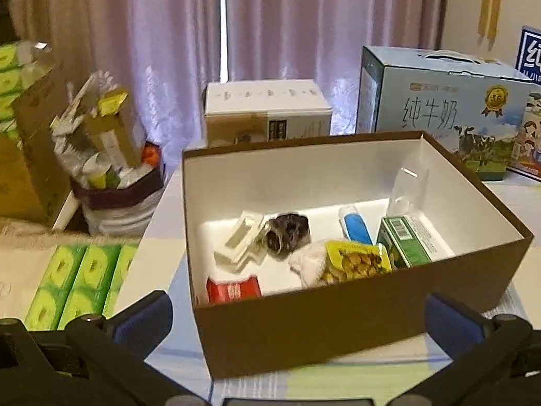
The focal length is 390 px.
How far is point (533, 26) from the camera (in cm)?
73.0
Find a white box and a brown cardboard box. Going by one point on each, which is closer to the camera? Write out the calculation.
White box: at (258, 111), depth ≈ 52.5 cm
Brown cardboard box: at (284, 329), depth ≈ 31.2 cm
Compare the depths: 31.2 < 52.5
Answer: brown cardboard box
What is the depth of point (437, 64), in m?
0.545
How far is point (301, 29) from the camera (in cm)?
138.4
